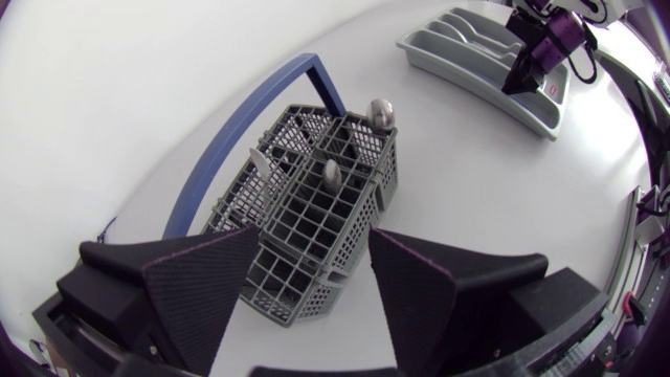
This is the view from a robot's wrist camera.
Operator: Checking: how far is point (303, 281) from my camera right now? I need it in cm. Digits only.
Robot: 19.1
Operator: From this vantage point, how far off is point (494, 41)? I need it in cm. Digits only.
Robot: 39.4
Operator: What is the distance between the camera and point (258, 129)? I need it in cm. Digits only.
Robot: 48.2
